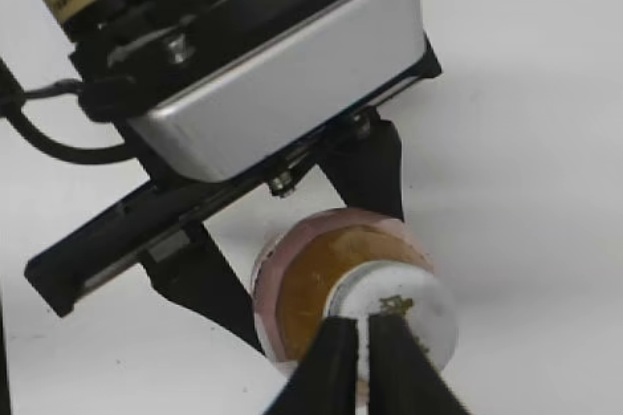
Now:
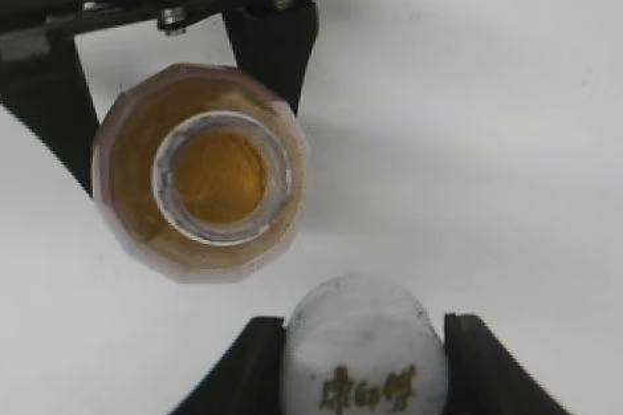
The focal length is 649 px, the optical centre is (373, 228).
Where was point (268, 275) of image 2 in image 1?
hidden
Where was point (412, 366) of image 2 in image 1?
moved
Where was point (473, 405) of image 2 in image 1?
on the gripper
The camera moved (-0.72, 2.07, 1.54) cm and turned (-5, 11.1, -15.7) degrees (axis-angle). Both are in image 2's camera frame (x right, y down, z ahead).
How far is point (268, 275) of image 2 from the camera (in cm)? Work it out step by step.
In image 1: hidden, so can't triangulate
Depth by eye ≈ 36.7 cm
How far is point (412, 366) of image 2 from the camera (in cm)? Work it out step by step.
In image 1: it moved, so can't triangulate
Depth by eye ≈ 10.5 cm
